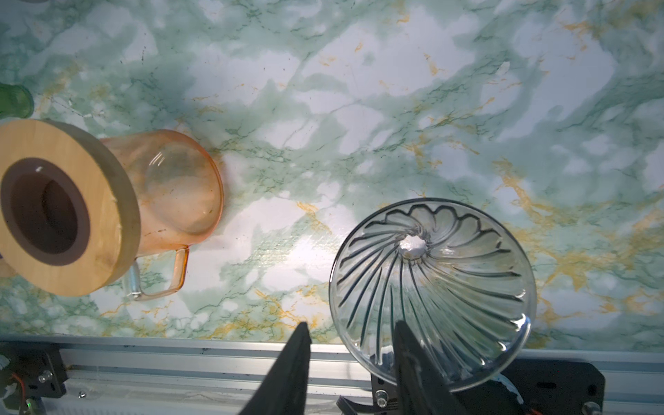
Operator: From the tips of the fingers, how far is it to the metal rail seen at (180, 356)?
a. 29.5 centimetres b. 54.9 centimetres
Robot: a. 29.5 centimetres
